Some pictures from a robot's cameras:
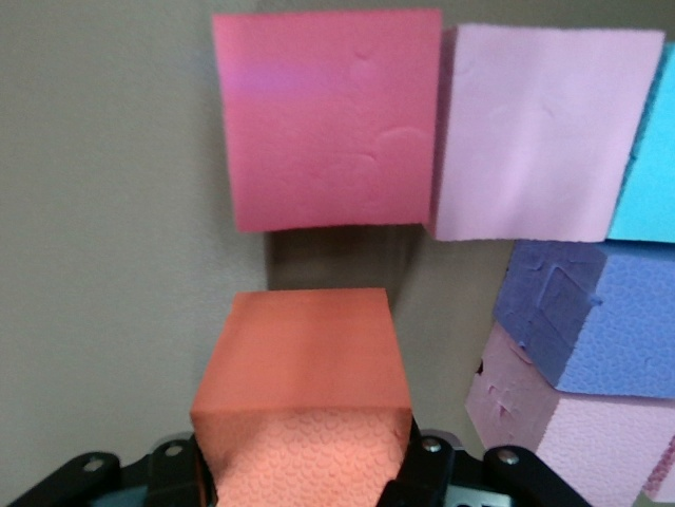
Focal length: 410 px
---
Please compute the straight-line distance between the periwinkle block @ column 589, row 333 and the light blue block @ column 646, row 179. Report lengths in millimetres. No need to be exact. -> Somewhere around 57 millimeters.
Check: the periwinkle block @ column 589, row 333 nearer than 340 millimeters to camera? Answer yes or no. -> yes
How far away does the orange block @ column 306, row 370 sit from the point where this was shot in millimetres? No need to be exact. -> I'd estimate 120 millimeters.
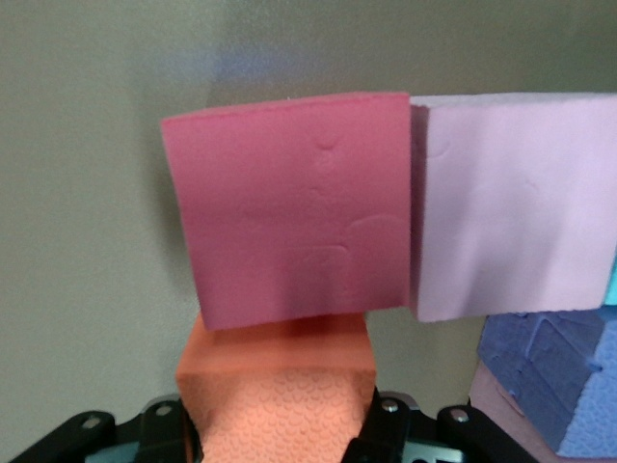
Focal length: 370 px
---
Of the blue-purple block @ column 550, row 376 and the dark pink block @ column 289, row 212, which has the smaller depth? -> The dark pink block is nearer.
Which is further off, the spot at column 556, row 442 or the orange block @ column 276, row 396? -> Looks like the spot at column 556, row 442.
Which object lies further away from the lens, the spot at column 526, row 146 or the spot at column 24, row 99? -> It would be the spot at column 24, row 99.
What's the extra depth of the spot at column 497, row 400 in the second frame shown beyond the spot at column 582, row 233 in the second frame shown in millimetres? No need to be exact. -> by 73 millimeters
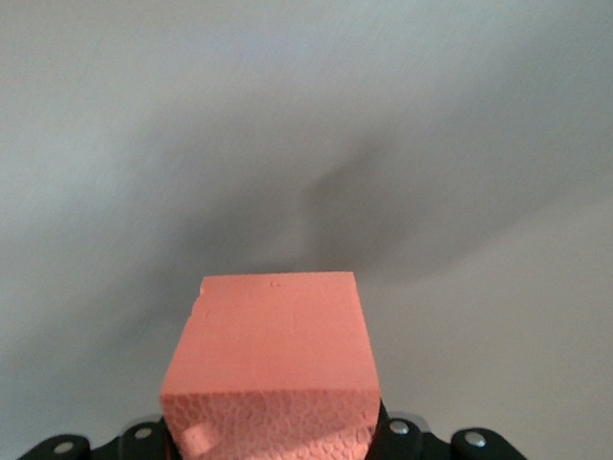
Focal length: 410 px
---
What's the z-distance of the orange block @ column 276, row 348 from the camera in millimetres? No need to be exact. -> 122 millimeters or so.
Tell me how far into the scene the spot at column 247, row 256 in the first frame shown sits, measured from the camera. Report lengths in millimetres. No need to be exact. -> Maybe 193 millimeters.
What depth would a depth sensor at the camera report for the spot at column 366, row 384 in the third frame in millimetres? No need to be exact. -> Around 108 millimeters.
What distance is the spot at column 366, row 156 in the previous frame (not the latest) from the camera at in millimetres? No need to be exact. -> The spot at column 366, row 156 in the previous frame (not the latest) sits about 92 millimeters away.
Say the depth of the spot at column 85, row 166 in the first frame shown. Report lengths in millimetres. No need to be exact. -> Roughly 171 millimeters.
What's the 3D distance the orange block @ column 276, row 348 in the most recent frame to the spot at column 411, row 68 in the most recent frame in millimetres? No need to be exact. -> approx 147 millimeters
